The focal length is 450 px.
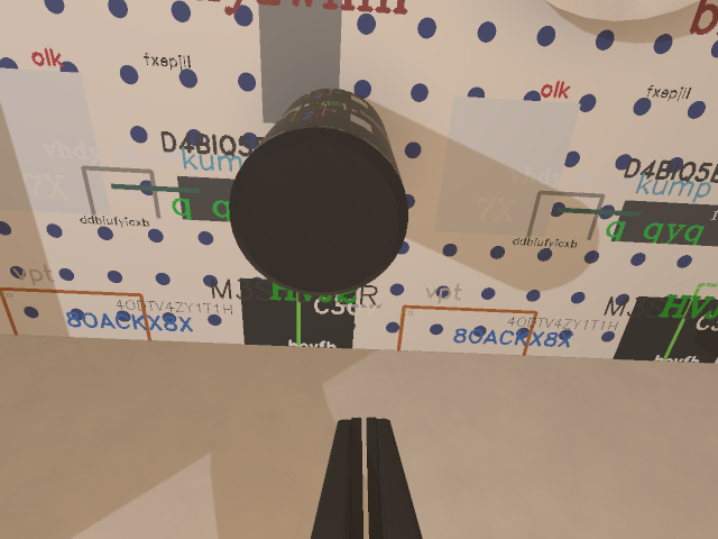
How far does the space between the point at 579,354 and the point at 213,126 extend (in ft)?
1.00

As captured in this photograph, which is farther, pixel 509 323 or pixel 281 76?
pixel 509 323

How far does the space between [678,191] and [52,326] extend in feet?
1.44

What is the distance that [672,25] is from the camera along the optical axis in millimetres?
243

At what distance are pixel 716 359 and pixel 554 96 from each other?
0.835 ft

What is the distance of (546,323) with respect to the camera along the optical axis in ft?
1.09

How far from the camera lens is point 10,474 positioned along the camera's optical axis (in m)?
0.45

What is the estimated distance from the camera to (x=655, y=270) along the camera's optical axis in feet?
1.03

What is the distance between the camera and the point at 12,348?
2.026ft

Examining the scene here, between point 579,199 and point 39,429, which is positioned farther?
point 39,429

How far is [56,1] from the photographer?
9.23 inches

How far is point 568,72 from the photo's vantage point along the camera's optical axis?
253 millimetres

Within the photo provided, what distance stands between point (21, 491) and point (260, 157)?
479 millimetres

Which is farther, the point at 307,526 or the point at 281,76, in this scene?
the point at 307,526

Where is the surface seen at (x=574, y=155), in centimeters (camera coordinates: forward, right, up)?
(27.5, 13.2, 6.9)

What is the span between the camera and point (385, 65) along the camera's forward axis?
0.822ft

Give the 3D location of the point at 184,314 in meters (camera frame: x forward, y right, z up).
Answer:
(0.326, -0.126, -0.033)
